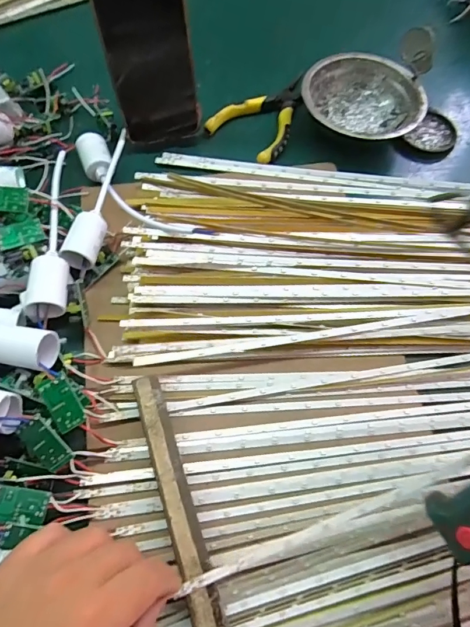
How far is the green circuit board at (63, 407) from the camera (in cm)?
29.2
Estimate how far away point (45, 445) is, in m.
0.28
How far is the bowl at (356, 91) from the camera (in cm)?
46.5
